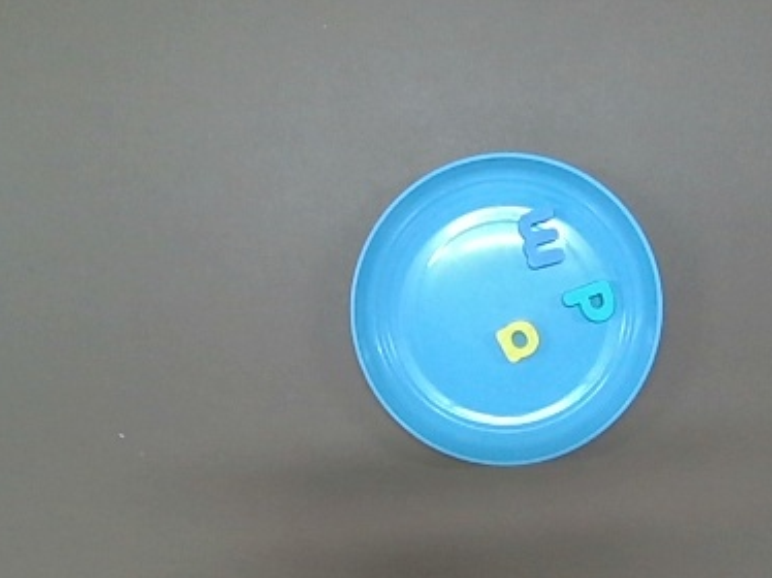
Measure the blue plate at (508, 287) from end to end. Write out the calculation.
Actual span ~ 19.7 cm
Endpoints: (506, 153), (506, 463)
Apparent span = 463 - 153 = 310 px
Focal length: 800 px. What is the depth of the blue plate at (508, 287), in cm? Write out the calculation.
Depth = focal length * actual span / apparent span = 800 * 19.7 / 310 = 50.8 cm
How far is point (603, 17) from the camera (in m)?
0.506
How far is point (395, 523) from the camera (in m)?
0.552
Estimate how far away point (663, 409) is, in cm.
54.0
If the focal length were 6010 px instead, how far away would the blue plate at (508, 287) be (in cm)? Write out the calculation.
Depth = focal length * actual span / apparent span = 6010 * 19.7 / 310 = 381.9 cm
